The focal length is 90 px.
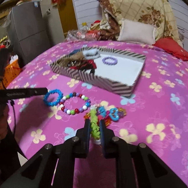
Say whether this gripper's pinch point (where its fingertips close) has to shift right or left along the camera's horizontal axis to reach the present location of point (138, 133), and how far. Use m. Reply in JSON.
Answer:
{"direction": "right", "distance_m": 0.080}

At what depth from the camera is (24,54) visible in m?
0.928

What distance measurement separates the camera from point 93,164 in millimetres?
105

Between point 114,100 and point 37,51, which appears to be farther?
point 37,51

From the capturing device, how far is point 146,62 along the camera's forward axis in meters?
0.321

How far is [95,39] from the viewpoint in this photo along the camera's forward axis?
2.834 ft

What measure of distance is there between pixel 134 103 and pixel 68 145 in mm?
161

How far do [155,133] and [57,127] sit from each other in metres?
0.193

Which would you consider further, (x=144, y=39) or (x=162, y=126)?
(x=144, y=39)

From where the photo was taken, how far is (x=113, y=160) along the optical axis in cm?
10.5

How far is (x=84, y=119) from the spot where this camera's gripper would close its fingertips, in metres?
0.046

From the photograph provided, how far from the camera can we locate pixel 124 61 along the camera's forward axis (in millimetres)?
330

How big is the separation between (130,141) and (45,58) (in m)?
0.751

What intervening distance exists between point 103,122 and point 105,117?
5.1cm

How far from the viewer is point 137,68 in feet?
0.926

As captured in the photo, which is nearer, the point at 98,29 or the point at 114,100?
the point at 114,100

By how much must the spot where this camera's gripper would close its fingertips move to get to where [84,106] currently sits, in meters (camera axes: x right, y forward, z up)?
(-0.019, 0.055, 0.019)

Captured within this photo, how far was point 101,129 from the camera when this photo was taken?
93 millimetres

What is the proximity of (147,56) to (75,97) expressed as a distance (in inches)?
16.47

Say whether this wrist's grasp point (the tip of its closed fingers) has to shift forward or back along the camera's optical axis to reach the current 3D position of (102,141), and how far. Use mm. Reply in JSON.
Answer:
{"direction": "back", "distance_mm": 52}

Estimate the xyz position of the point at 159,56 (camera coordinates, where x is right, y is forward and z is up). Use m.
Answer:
(0.390, 0.386, 0.234)

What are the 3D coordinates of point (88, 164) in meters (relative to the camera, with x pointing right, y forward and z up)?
(-0.008, 0.105, -0.109)

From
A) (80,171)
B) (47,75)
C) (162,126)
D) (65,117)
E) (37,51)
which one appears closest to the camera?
(80,171)

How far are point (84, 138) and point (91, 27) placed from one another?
4.107 ft

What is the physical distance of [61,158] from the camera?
1.82 inches

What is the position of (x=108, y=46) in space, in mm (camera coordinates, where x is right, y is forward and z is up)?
(92, 500, 299)

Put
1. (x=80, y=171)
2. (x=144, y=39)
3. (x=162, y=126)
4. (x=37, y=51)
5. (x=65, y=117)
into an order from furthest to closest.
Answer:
(x=37, y=51) > (x=144, y=39) > (x=65, y=117) > (x=162, y=126) > (x=80, y=171)
